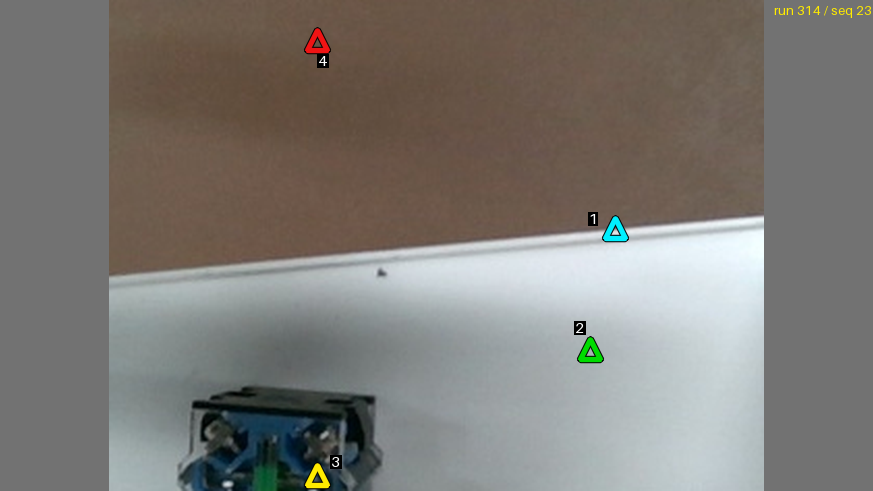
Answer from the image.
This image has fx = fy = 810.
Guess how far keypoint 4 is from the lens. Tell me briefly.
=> Looks like 0.400 m.
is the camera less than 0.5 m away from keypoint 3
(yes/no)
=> yes
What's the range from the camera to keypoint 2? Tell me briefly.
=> About 0.279 m.
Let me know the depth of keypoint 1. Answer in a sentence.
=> That's 0.383 m.
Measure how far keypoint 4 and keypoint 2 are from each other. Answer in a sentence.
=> My estimate is 0.214 m.
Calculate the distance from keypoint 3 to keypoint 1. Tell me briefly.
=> About 0.200 m apart.
